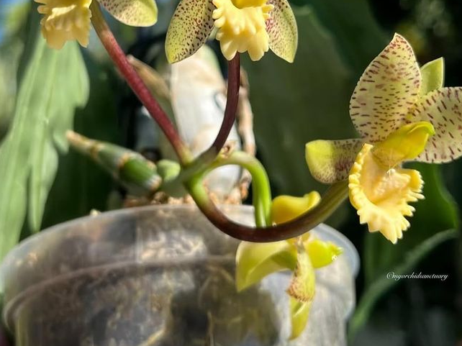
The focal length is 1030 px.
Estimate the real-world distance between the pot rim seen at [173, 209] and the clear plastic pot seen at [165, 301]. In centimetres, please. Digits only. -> 2.8
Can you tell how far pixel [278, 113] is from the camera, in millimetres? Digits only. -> 424
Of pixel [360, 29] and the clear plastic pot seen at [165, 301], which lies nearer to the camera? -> clear plastic pot seen at [165, 301]
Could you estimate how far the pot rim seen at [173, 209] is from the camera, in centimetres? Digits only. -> 31.0
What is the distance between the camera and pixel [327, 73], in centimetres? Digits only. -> 41.2
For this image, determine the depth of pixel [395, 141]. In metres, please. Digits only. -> 0.274
